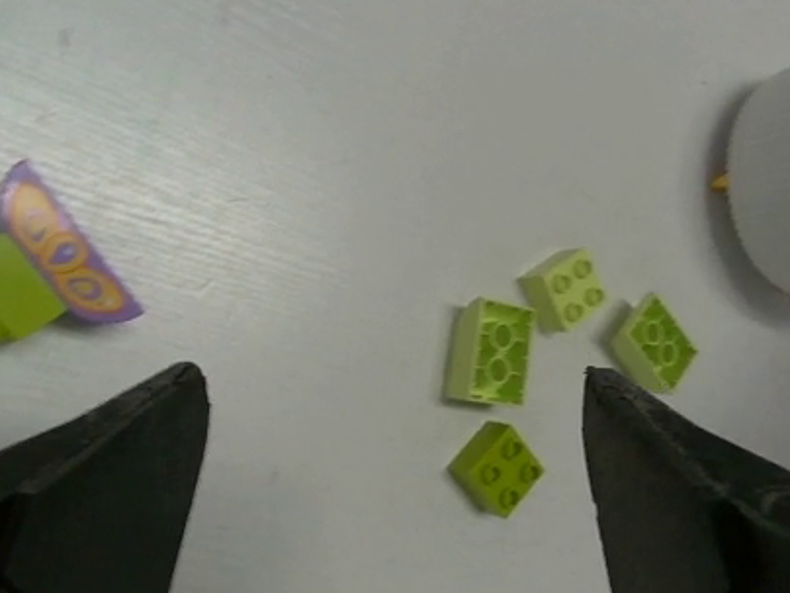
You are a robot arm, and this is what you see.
The span of the lime green brick seen at (497,466) from edge to edge is four centimetres.
